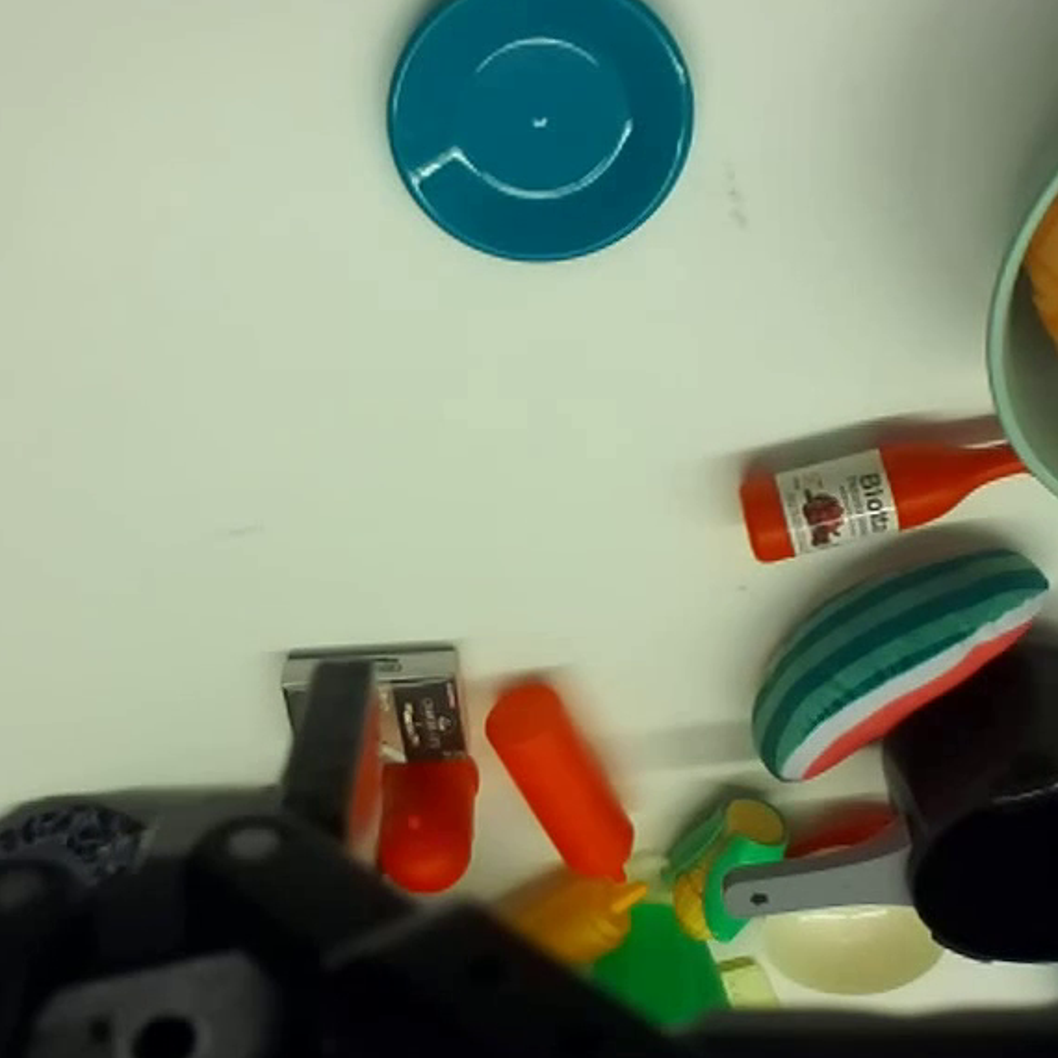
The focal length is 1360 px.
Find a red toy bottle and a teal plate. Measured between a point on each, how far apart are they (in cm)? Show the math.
Red toy bottle: pixel (877, 494), depth ~ 49.3 cm
Teal plate: pixel (541, 117), depth ~ 44.8 cm
Offset in the image plane ~ 17.4 cm
Depth offset = 49.3 - 44.8 = 4.5 cm
Distance = sqrt(offset in the image plane**2 + depth offset**2) = sqrt(17.4**2 + 4.5**2) = 18.0 cm
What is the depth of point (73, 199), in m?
0.481
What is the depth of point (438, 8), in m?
0.429
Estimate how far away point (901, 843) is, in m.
0.523
